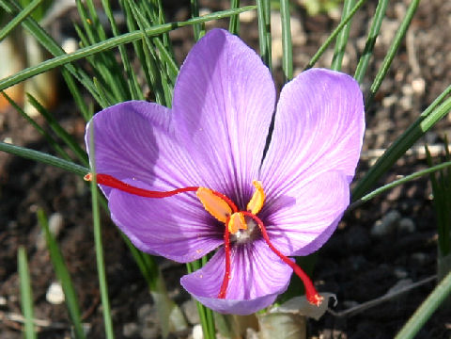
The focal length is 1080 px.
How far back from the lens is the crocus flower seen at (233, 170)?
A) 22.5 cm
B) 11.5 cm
A
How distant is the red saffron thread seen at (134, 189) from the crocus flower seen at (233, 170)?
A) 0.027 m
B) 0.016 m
A
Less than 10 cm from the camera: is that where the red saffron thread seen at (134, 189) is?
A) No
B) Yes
A
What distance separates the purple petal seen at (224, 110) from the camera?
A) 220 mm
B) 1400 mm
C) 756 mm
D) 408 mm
A
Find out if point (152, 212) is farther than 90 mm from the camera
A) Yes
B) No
A
